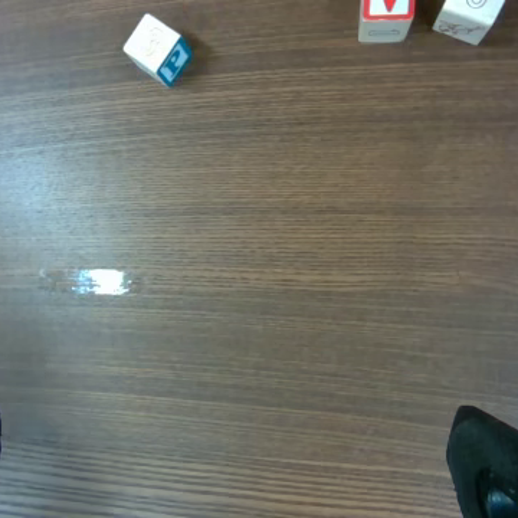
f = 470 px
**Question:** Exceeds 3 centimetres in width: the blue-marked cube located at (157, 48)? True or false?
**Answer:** true

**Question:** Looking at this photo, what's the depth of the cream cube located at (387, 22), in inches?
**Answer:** I'd estimate 11.3 inches.

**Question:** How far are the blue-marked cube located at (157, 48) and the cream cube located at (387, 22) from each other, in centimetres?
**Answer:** Roughly 14.8 centimetres.

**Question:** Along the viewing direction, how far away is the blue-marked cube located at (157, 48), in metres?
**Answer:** The depth is 0.313 metres.

